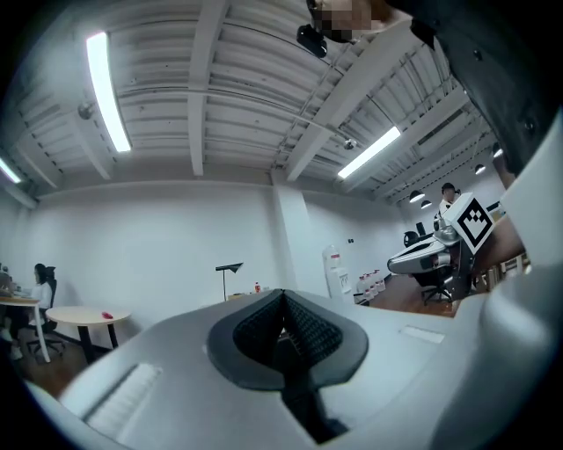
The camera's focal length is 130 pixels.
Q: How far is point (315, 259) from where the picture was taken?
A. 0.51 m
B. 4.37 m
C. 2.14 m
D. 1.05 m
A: C.
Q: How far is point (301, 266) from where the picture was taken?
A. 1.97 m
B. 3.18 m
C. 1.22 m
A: A.
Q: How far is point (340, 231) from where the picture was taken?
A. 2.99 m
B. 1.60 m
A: A.
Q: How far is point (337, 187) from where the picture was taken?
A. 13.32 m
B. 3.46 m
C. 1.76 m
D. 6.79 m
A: B.
